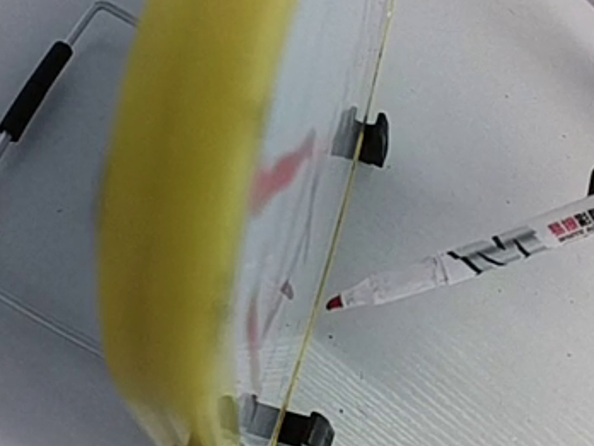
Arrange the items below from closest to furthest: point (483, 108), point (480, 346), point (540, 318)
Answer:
1. point (480, 346)
2. point (540, 318)
3. point (483, 108)

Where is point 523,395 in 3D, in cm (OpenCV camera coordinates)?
(12.5, 9.5, 29.6)

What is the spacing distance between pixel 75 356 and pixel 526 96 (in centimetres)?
36.9

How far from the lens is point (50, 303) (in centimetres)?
21.1

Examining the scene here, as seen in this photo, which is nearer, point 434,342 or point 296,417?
point 296,417

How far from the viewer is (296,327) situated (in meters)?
0.25

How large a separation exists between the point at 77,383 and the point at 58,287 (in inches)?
1.53

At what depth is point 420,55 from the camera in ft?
1.25

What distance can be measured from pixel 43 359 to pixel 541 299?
277mm

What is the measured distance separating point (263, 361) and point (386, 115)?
6.78 inches

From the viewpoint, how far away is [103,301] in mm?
218

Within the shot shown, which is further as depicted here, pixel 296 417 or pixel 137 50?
pixel 137 50

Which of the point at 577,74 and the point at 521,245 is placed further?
the point at 577,74

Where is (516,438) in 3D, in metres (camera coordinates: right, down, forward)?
(0.118, 0.115, 0.283)

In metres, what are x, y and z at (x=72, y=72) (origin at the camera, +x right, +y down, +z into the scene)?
(-0.107, -0.072, 0.258)

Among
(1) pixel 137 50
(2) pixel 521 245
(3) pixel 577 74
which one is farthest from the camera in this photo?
(3) pixel 577 74

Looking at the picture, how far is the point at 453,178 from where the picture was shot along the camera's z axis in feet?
1.12

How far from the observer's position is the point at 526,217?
14.08 inches

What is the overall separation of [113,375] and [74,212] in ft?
0.23

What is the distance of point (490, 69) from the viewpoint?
414 mm

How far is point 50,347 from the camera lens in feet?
0.67

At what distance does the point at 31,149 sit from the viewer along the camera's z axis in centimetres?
23.2
